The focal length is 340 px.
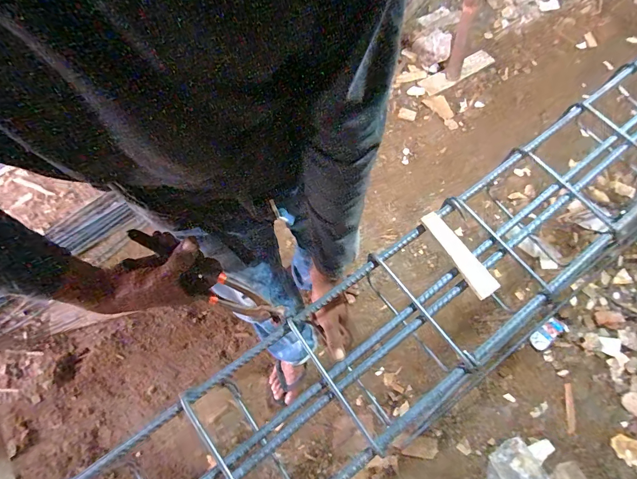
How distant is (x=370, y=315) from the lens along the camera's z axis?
3.913 feet

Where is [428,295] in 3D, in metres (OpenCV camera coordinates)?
(0.158, 0.080, 0.474)

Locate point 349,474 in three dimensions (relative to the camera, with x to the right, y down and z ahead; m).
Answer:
(0.038, 0.276, 0.397)

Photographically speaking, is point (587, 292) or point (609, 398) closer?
point (609, 398)

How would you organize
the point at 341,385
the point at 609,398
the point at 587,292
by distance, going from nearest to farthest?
the point at 341,385
the point at 609,398
the point at 587,292

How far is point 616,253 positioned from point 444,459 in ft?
3.16

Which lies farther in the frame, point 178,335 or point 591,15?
point 591,15

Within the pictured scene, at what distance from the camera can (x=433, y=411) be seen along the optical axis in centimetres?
110.1

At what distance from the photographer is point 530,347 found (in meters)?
1.14

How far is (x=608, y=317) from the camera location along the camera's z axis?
1.14 meters

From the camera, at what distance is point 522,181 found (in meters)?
1.34

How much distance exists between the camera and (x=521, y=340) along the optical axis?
114.5 centimetres

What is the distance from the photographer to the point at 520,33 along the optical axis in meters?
1.59

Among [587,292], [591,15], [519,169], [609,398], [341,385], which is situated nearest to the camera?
[341,385]

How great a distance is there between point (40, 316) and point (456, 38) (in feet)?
6.68

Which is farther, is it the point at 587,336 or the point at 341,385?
the point at 587,336

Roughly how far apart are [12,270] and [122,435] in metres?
1.01

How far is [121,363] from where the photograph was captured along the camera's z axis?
1.21 m

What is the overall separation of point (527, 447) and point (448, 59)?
1.59m

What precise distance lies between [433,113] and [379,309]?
3.029 feet

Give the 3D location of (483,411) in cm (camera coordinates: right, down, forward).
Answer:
(55.0, 56.7, 109.2)

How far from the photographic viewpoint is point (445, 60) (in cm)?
156.4

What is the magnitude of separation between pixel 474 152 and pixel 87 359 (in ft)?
5.50
